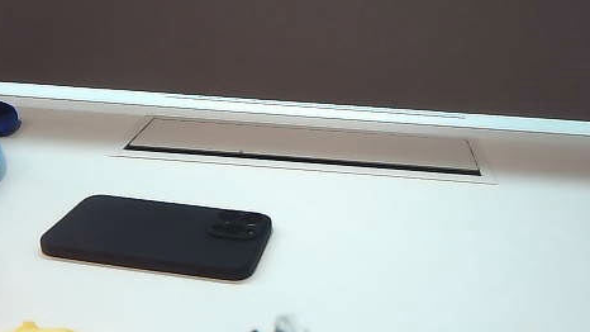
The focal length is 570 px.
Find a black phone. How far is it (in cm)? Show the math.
Location: (123, 232)
Edge pixels: (55, 224), (264, 248)
Size in pixels = sqrt((264 - 55)^2 + (248 - 224)^2) = 210 px
Actual size: about 16.5 cm
Distance = focal length * actual size / size in pixels = 570 * 16.5 / 210 = 44.8 cm
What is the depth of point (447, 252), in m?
0.456
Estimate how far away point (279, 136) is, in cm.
66.3
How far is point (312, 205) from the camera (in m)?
0.515
